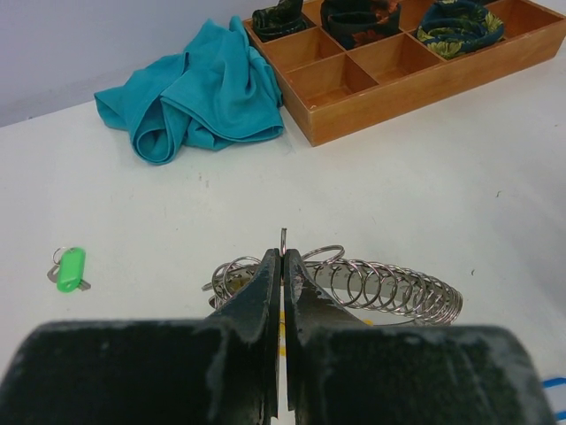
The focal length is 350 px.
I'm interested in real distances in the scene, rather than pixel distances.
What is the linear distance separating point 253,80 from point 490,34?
0.924 ft

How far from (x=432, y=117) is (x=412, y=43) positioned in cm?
10.0

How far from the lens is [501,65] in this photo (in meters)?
0.412

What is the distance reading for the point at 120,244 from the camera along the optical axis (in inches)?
13.66

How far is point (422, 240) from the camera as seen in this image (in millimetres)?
306

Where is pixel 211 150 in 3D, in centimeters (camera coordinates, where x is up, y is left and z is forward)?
(7.4, 9.2, 41.6)

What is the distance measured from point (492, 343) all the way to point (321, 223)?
29.8cm

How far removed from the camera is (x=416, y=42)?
0.416 meters

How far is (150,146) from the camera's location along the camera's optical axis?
0.417 m

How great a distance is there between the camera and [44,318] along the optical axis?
306mm

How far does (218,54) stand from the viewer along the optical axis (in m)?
0.432

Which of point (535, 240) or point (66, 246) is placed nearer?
point (535, 240)

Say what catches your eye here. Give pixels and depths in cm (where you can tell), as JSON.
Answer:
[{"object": "keyring", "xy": [71, 270]}, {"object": "tray", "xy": [354, 105], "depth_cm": 37.2}]

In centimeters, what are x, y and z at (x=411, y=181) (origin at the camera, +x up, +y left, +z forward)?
(3.1, -12.4, 34.8)

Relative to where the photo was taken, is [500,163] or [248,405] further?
[500,163]

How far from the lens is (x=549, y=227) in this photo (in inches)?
11.71

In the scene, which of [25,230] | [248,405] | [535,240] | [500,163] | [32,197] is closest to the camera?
[248,405]

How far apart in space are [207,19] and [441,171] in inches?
15.04
